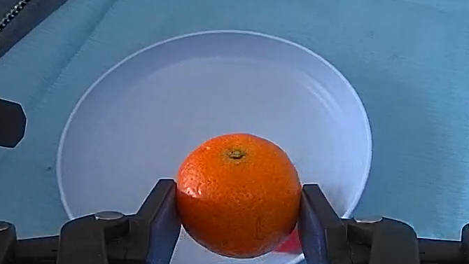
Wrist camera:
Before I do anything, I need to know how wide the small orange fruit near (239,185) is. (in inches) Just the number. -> 1.2
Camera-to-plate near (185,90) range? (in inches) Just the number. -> 14.6
